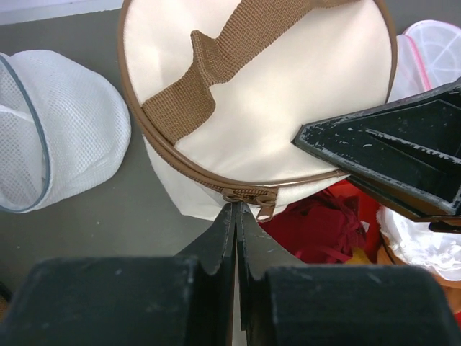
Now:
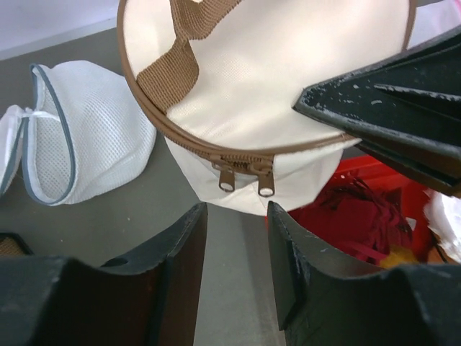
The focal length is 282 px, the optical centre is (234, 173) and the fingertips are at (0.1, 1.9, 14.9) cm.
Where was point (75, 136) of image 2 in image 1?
[50, 139]
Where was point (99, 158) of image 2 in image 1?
[73, 161]
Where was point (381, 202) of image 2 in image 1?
[347, 211]
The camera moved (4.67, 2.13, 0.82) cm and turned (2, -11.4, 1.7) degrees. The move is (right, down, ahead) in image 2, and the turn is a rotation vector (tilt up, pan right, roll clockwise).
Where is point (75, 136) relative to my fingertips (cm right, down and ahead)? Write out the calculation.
In image 1: (50, 139)
Lens distortion: small
Without the rotation = (50, 139) rotated by (-2, 11.4, -1.7) degrees = (121, 156)
Parallax in x = 121 − 75 = 46 px
Pixels from centre = 121 − 234 = -113 px
Depth = (focal length × move right − pixels from centre × move ahead) / parallax = (282 × 4.67 − (-113) × 0.82) / 46 = (1316.94 − (-92.66)) / 46 = 1409.6 / 46 = 30.6 cm
Right of the camera ≈ -17.4 cm
Down from the camera ≈ -4.1 cm
From the fingertips = (right, down, depth) − fingertips = (-17.4, -4.1, 30.6) − (0.1, 1.9, 14.9) = (-17.5, -6.0, 15.7) cm
Is that point where the fingertips would close? no
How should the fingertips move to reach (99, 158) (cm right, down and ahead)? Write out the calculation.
In image 1: (73, 161)
Lens distortion: small
Without the rotation = (73, 161) rotated by (-2, 11.4, -1.7) degrees = (141, 175)
Parallax in x = 141 − 99 = 42 px
Pixels from centre = 141 − 234 = -93 px
Depth = (focal length × move right − pixels from centre × move ahead) / parallax = (282 × 4.67 − (-93) × 0.82) / 42 = (1316.94 − (-76.26)) / 42 = 1393.2 / 42 = 33.2 cm
Right of the camera = (x − centre x) × depth / focal length = (99 − 234) × 33.2 / 282 = -15.9 cm
Down from the camera = (y − centre y) × depth / focal length = (158 − 173) × 33.2 / 282 = -1.8 cm
From the fingertips = (right, down, depth) − fingertips = (-15.9, -1.8, 33.2) − (0.1, 1.9, 14.9) = (-16.0, -3.7, 18.3) cm
Is that point where the fingertips would close? no
